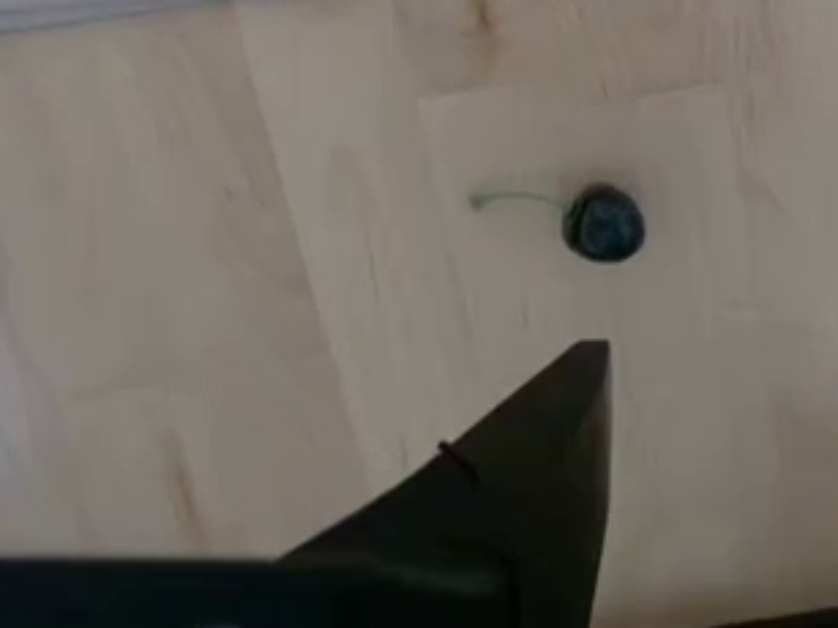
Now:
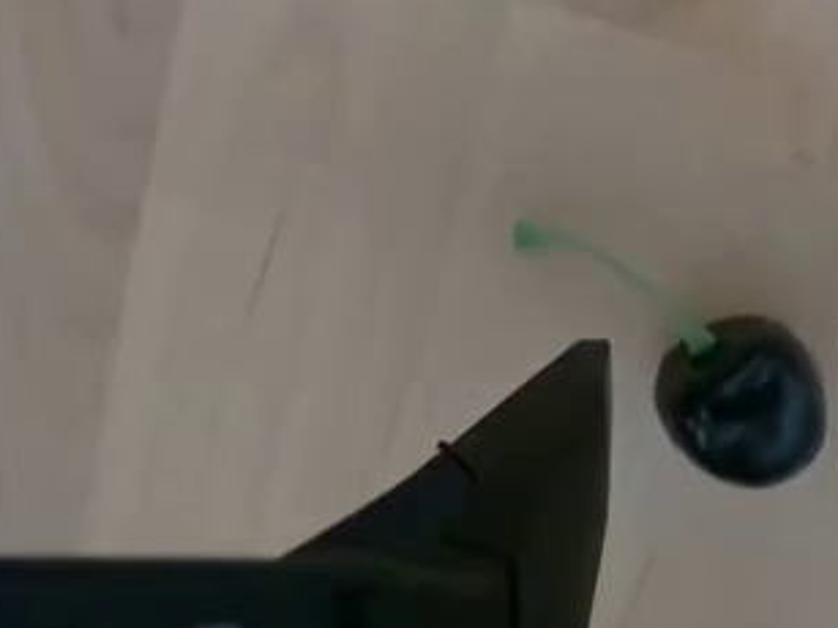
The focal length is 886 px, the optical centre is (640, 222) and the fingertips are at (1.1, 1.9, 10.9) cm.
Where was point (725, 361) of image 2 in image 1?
[579, 208]
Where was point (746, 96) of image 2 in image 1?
[538, 90]
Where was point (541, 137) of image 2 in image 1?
[460, 154]
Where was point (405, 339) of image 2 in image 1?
[450, 277]
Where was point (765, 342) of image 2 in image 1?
[596, 193]
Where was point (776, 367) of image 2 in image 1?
[605, 203]
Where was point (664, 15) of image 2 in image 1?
[486, 75]
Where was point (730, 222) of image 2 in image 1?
[561, 149]
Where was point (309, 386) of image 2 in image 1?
[420, 320]
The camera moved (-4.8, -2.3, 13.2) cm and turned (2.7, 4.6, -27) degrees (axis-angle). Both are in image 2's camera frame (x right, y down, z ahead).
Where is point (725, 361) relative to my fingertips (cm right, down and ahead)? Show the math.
In image 1: (579, 208)
Lens distortion: small
Without the rotation = (579, 208) rotated by (-2.7, -4.6, 27) degrees = (513, 205)
Shift in x = 513 - 725 = -212 px
Pixels from centre = 513 - 640 = -127 px
Depth = (focal length * move right - pixels from centre * move ahead) / shift = (886 * (-4.8) - (-127) * 13.2) / (-212) = (-4252.8 - (-1676.4)) / (-212) = -2576.4 / (-212) = 12.2 cm
Right of the camera = (x - centre x) * depth / focal length = (725 - 640) * 12.2 / 886 = 1.2 cm
Down from the camera = (y - centre y) * depth / focal length = (361 - 222) * 12.2 / 886 = 1.9 cm
Offset = (right, down, depth) - fingertips = (1.2, 1.9, 12.2) - (1.1, 1.9, 10.9) = (0.1, 0.0, 1.3) cm
Between the fingers? maybe
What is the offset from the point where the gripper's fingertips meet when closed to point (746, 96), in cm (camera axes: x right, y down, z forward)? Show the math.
In image 1: (538, 90)
Lens distortion: small
Without the rotation = (538, 90) rotated by (-2.7, -4.6, 27) degrees = (531, 81)
Shift in x = 531 - 746 = -215 px
Pixels from centre = 531 - 640 = -109 px
Depth = (focal length * move right - pixels from centre * move ahead) / shift = (886 * (-4.8) - (-109) * 13.2) / (-215) = (-4252.8 - (-1438.8)) / (-215) = -2814 / (-215) = 13.1 cm
Right of the camera = (x - centre x) * depth / focal length = (746 - 640) * 13.1 / 886 = 1.6 cm
Down from the camera = (y - centre y) * depth / focal length = (96 - 222) * 13.1 / 886 = -1.9 cm
Offset = (right, down, depth) - fingertips = (1.6, -1.9, 13.1) - (1.1, 1.9, 10.9) = (0.5, -3.8, 2.2) cm
Between the fingers? no
